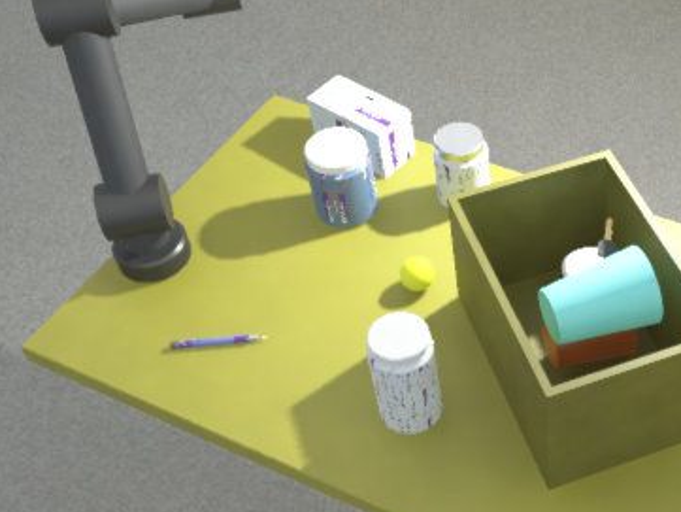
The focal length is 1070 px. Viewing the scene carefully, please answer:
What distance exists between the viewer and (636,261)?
1.073 metres

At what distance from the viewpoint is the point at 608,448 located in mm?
1096

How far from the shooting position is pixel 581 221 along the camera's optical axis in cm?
128.2

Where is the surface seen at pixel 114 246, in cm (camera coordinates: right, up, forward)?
(-28.1, 1.0, 143.2)

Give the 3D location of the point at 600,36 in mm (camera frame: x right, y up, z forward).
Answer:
(685, 580, 2799)

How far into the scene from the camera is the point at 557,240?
1.294 m

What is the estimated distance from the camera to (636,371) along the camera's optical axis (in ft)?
3.318

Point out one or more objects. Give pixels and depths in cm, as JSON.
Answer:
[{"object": "cup", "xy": [602, 299], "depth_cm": 106.5}, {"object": "box", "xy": [365, 119], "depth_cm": 146.6}, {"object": "jar", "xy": [459, 159], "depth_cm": 136.3}]

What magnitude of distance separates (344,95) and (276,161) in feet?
0.451

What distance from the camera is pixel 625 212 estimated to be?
120.2 cm

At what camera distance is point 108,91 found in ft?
4.345

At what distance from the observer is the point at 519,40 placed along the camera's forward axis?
2834mm
